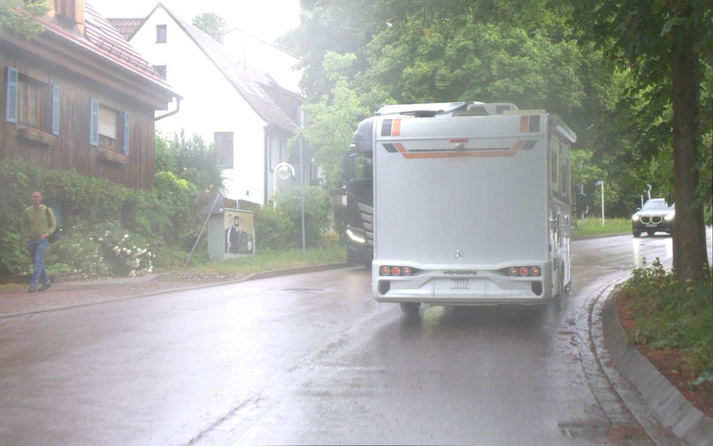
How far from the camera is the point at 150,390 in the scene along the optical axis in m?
10.5

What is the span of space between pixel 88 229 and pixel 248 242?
7648 mm

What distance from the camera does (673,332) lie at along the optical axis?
38.0 ft

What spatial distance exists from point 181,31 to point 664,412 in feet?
135

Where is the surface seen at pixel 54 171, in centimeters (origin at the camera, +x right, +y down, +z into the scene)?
(-648, -102, 2750)

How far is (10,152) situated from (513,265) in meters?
14.4

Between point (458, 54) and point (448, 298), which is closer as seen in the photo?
point (448, 298)

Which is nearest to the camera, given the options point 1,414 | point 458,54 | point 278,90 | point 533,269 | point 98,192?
point 1,414

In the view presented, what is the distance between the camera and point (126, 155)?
32282 mm

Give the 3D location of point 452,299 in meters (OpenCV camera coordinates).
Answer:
(1.19, 0.97, 15.36)

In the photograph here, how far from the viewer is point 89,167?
30.4 m

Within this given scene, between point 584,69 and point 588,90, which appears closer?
point 584,69

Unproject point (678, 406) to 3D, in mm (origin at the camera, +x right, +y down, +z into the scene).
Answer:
(2314, 1335, 9082)

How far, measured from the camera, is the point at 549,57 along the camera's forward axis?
4135cm

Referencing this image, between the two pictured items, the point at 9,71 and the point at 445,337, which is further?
the point at 9,71

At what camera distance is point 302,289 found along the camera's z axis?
22.8 meters

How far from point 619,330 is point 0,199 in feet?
48.0

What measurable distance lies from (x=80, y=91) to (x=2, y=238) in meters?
5.27

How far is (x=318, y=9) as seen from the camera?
51.3 meters

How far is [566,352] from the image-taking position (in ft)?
43.5

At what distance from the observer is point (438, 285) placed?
1547 cm

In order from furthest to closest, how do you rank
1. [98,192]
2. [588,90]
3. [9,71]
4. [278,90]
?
[278,90], [588,90], [98,192], [9,71]

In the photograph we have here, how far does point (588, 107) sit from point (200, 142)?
15.4 metres
